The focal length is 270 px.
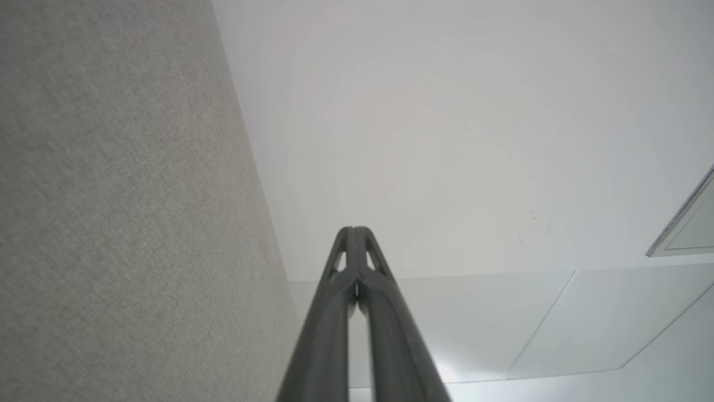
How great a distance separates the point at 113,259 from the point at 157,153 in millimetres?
79

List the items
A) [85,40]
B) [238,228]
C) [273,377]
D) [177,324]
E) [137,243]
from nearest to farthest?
[85,40]
[137,243]
[177,324]
[238,228]
[273,377]

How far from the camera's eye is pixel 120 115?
167 mm

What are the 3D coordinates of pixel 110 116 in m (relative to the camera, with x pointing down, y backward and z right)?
(-0.044, -0.159, -0.146)

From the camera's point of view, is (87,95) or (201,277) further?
(201,277)

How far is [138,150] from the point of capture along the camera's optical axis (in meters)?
0.179

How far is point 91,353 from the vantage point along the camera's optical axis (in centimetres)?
14.1

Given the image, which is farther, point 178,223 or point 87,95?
point 178,223

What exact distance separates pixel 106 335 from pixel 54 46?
0.515 ft

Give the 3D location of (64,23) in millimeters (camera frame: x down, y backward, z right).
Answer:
(-85, -131, -148)

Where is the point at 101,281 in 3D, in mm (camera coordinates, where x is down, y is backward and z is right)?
(52, -149, -143)

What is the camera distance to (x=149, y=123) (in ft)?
0.626

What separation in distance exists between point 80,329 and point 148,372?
0.068m

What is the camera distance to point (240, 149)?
357mm

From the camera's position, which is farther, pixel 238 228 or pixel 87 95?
pixel 238 228

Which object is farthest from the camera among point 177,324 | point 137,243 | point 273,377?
point 273,377

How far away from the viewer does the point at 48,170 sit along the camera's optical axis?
123mm

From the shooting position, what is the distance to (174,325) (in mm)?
207

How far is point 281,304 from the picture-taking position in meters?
0.524

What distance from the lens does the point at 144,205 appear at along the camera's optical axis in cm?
18.3

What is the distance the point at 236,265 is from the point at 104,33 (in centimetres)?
24.2

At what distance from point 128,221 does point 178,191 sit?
5.3 cm

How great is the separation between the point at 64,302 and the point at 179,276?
86mm
